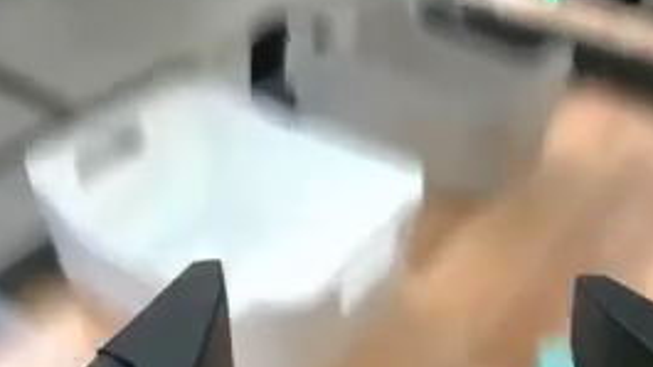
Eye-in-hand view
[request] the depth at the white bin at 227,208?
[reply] ~55.7 cm.
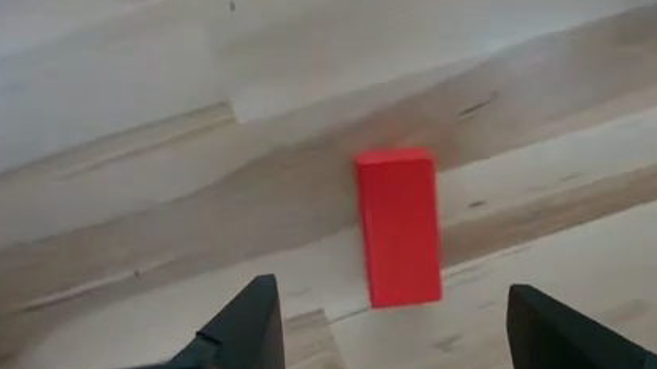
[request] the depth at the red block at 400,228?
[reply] ~20.2 cm.
